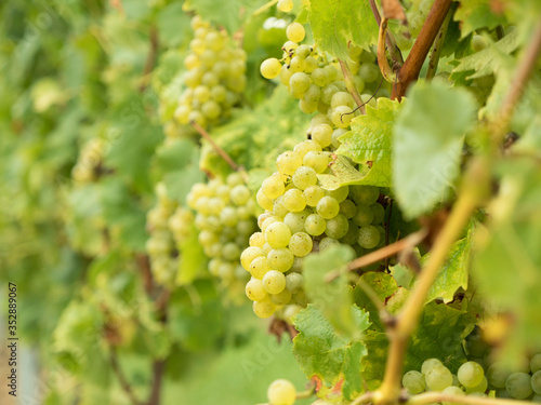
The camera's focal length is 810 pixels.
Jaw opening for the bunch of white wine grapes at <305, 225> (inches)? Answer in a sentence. The bunch of white wine grapes at <305, 225> measures 2.9 inches across.
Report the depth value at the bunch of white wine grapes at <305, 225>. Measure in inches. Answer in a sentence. The scene depth at the bunch of white wine grapes at <305, 225> is 19.7 inches.
